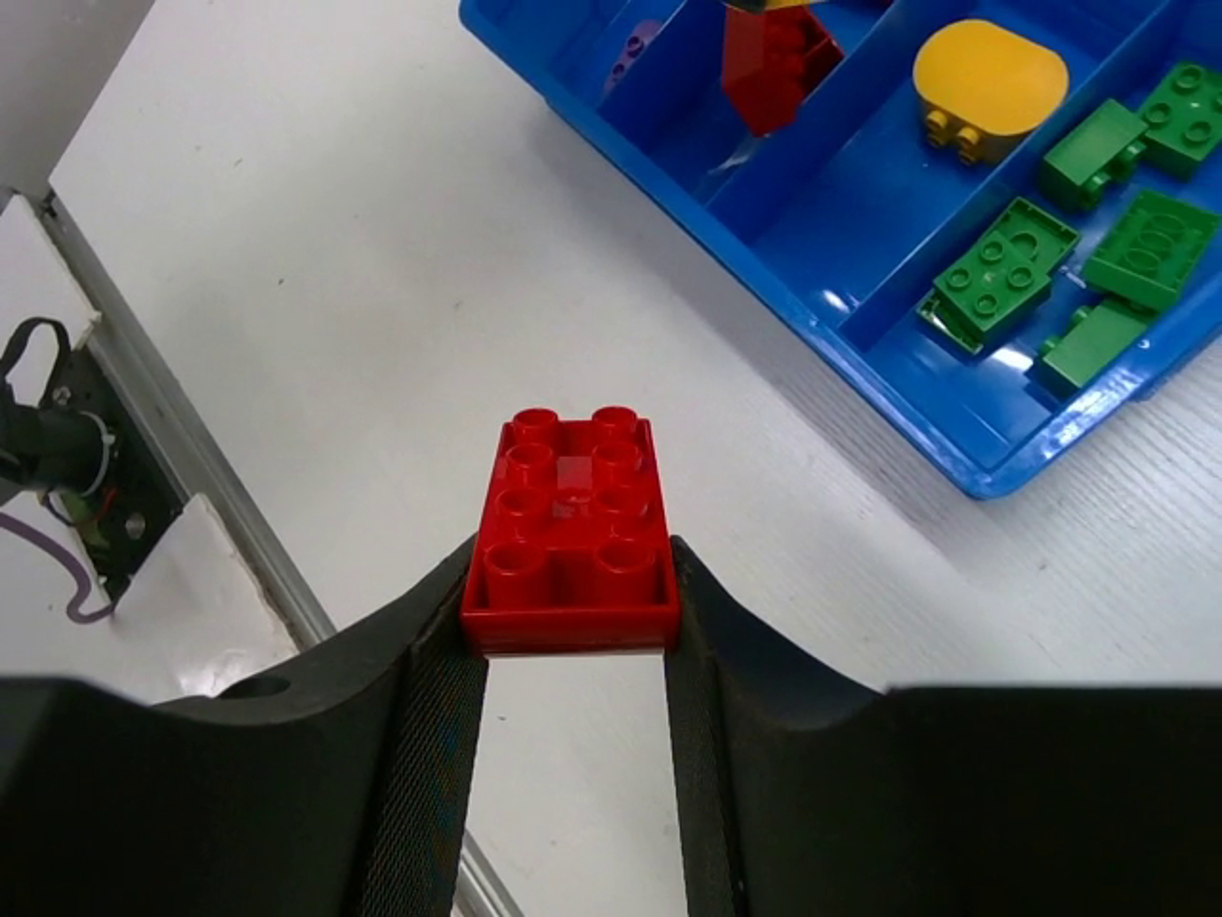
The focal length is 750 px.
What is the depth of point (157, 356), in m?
0.58
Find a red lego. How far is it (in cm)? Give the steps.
Location: (569, 574)
Opposite edges: (477, 533), (664, 527)
Span in the image = √((664 − 477)² + (533 − 527)²) = 187 px
Physical span ≈ 3.2 cm
Depth = focal length × physical span ÷ span in the image = 750 × 3.2 ÷ 187 = 12.8 cm
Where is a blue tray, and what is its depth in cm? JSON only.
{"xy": [833, 214], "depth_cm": 36.3}
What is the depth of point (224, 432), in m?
0.54
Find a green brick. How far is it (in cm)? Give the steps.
Location: (1180, 113)
Opposite edges: (1180, 63), (1180, 176)
Span in the image = 176 − 63 = 113 px
Physical span ≈ 4.2 cm
Depth = focal length × physical span ÷ span in the image = 750 × 4.2 ÷ 113 = 27.9 cm
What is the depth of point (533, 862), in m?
0.40
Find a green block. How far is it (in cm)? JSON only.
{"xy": [1100, 153], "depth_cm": 28.9}
